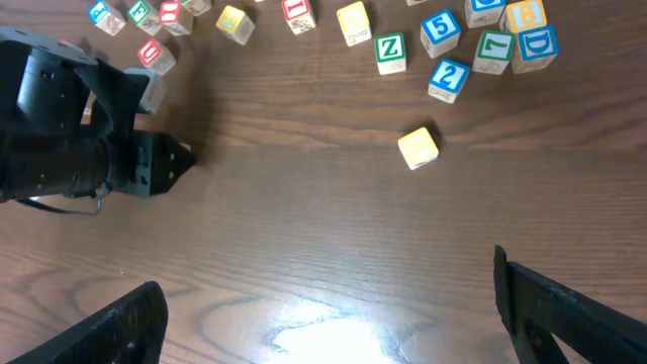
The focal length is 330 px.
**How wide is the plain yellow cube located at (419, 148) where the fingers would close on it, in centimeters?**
3.2

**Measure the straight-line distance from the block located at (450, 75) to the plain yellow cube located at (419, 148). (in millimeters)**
79

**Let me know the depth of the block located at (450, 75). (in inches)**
12.8

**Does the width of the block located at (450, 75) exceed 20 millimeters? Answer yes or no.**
Yes

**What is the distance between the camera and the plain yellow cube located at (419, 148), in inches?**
12.8

